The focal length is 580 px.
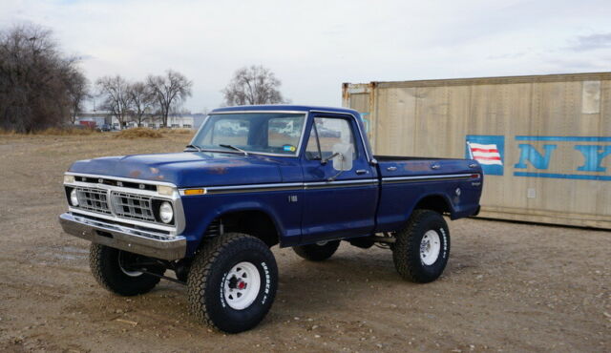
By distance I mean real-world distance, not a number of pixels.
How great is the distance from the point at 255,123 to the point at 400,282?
2601mm

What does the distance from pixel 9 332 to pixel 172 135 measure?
37.7 metres

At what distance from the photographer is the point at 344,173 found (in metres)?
5.89

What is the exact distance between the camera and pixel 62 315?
5324 mm

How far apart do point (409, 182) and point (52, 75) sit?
4428 centimetres

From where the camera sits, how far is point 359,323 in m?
5.28

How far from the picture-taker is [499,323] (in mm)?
5359

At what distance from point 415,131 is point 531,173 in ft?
8.08

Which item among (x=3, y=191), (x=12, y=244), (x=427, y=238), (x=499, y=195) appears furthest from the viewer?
(x=3, y=191)

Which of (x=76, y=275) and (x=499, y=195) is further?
(x=499, y=195)

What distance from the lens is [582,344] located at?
4852 mm

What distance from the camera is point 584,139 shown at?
10.4 meters

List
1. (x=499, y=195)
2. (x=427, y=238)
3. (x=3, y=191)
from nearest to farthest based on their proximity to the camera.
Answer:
(x=427, y=238) → (x=499, y=195) → (x=3, y=191)

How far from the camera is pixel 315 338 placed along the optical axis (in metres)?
4.88

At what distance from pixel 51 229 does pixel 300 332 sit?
19.9ft

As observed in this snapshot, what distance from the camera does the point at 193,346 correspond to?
4.61 metres

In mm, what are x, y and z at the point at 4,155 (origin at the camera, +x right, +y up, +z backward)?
(-11964, 853, -23047)

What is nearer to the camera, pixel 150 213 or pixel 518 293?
pixel 150 213

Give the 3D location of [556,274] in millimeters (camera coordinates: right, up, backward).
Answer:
(3150, -1230, -7293)

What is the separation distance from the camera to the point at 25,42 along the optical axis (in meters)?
43.9

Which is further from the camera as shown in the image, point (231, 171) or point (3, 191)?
point (3, 191)

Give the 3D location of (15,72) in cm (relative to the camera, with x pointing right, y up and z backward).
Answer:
(-2144, 774, -4294)

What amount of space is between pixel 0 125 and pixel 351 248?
41.7m
